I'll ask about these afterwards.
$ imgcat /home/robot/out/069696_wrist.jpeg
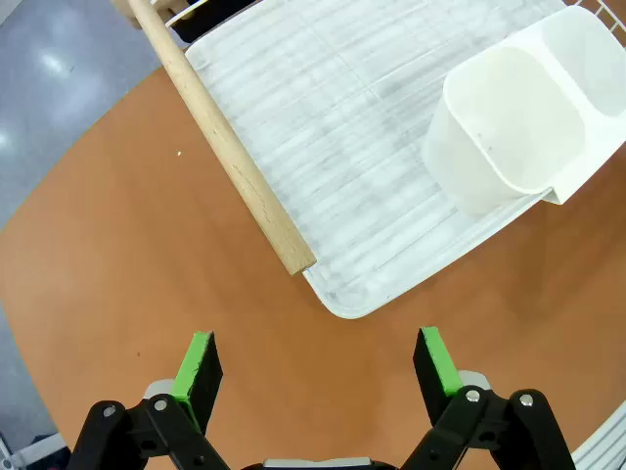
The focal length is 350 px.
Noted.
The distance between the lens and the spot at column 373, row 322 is 28.5cm.
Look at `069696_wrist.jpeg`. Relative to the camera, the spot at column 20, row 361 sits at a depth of 127.9cm.
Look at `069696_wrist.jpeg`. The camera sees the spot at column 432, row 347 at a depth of 12.1cm.
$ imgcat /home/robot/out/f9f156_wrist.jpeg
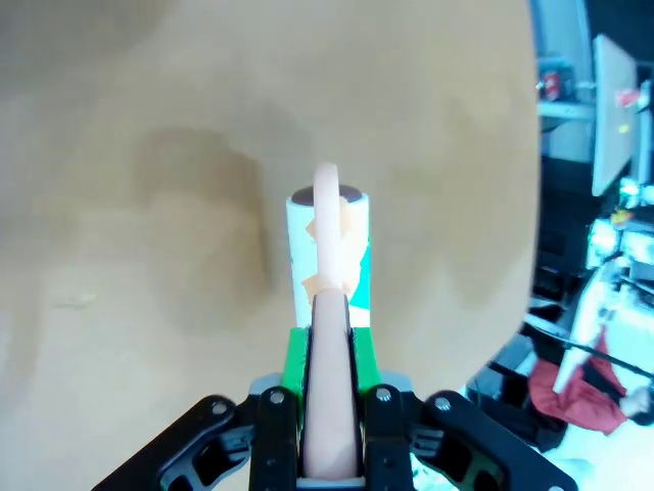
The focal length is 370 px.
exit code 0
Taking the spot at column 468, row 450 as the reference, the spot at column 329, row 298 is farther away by 7.0cm.
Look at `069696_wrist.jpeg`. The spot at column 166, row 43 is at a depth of 18.4cm.
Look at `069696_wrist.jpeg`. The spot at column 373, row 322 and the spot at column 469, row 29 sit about 30.9cm from each other.
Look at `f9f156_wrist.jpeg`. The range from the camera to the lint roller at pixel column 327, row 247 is 16.0cm.
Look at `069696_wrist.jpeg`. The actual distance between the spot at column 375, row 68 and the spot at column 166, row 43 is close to 19.8cm.
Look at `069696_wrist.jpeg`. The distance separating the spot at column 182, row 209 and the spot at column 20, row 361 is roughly 178.7cm.
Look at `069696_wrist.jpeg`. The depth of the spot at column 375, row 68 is 30.7cm.
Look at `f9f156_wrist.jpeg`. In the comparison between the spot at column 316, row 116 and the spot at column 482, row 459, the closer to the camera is the spot at column 482, row 459.
